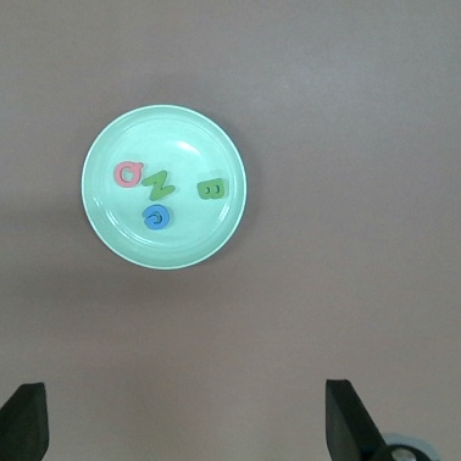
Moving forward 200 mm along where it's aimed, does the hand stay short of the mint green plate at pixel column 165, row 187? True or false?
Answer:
true
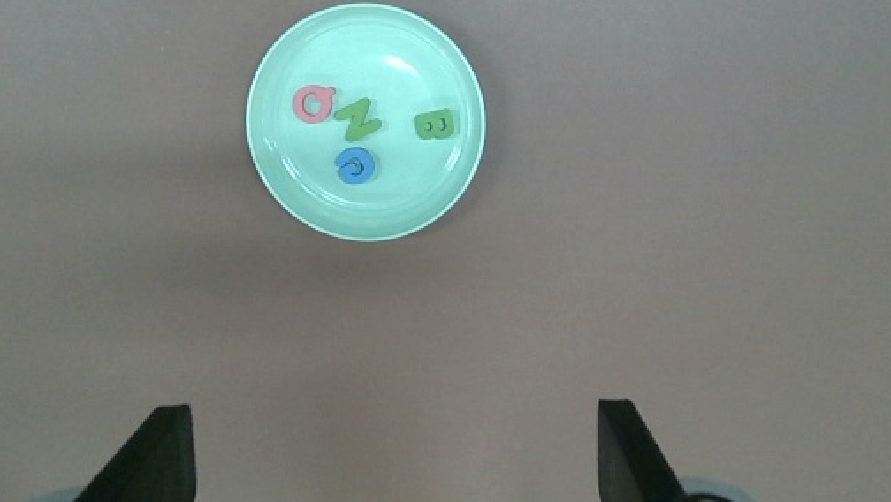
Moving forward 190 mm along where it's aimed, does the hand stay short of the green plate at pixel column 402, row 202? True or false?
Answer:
true
